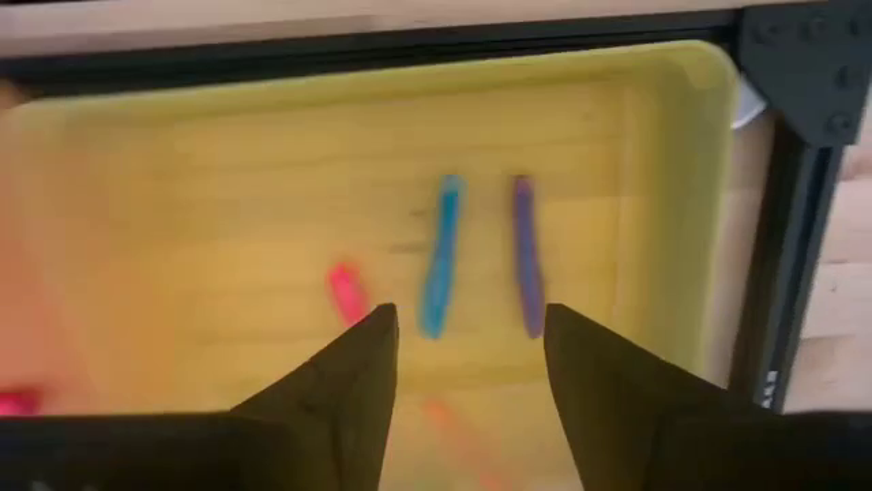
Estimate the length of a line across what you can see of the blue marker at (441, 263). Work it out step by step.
True size ≈ 9.0 cm
Edges: (429, 338), (456, 176)
Apparent size = sqrt((456 - 429)^2 + (338 - 176)^2) = 164 px
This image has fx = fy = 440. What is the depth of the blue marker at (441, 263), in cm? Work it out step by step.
Distance = focal length * true size / apparent size = 440 * 9.0 / 164 = 24.1 cm
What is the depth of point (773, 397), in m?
0.249
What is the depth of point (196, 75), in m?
0.196
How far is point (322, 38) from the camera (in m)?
0.197
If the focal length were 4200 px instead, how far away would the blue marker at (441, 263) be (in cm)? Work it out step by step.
Distance = focal length * true size / apparent size = 4200 * 9.0 / 164 = 230.5 cm
